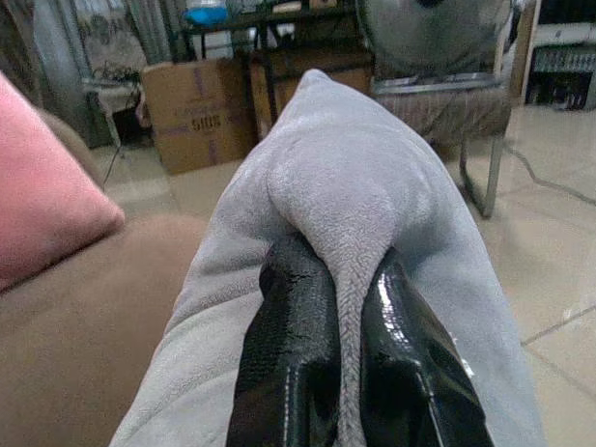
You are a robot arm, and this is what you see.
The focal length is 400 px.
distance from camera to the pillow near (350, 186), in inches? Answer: 3.1
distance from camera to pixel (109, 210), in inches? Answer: 24.6
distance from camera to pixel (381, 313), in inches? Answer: 2.4
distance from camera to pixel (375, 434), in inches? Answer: 2.4
